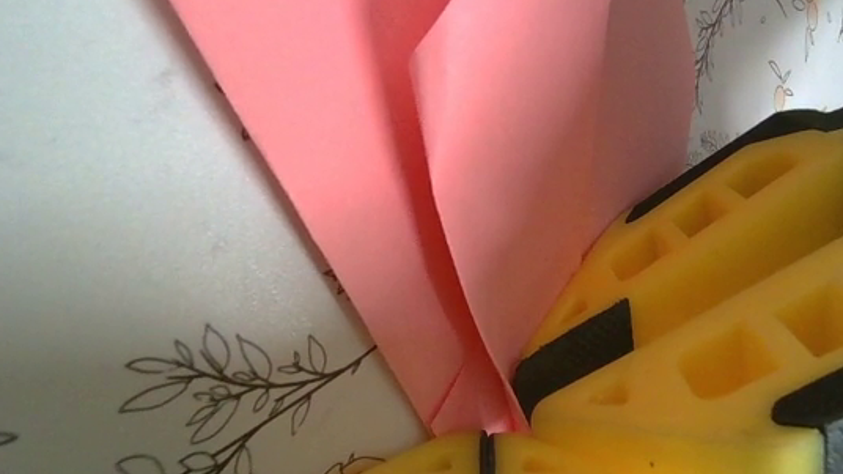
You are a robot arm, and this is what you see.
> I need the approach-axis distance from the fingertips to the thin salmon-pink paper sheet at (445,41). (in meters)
0.014
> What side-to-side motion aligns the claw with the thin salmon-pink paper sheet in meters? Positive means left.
0.006
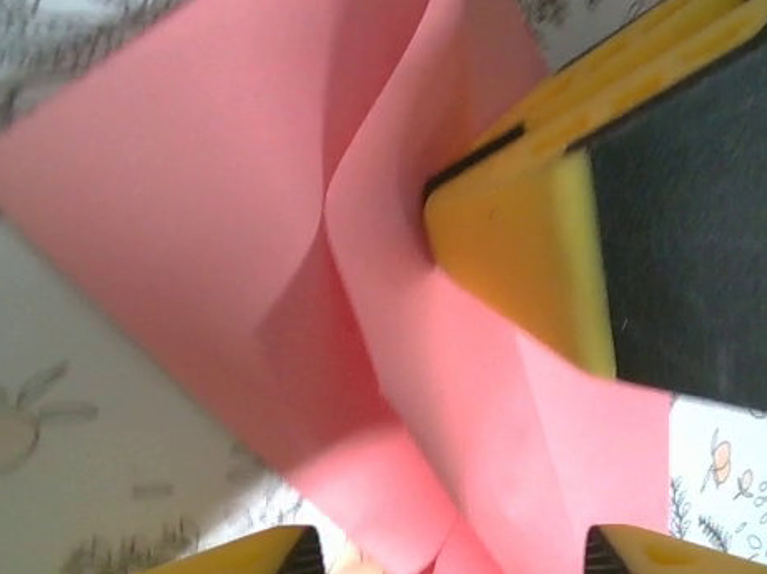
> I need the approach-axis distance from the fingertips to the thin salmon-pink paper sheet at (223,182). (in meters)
0.028
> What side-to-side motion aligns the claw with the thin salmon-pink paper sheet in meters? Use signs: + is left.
0.035
